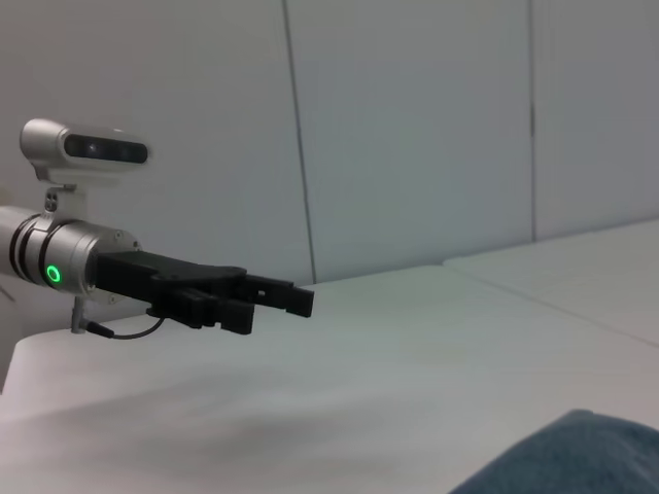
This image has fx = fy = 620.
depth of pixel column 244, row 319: 16.9 inches
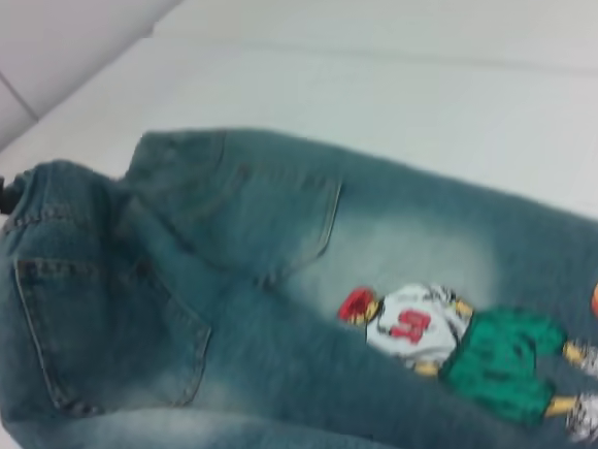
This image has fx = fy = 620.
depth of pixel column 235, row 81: 26.7 inches
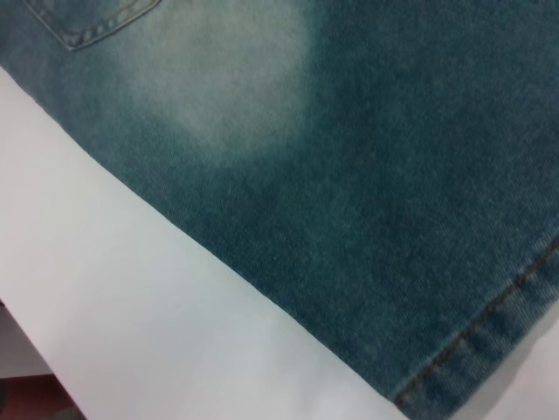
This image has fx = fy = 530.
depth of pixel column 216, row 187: 10.0 inches
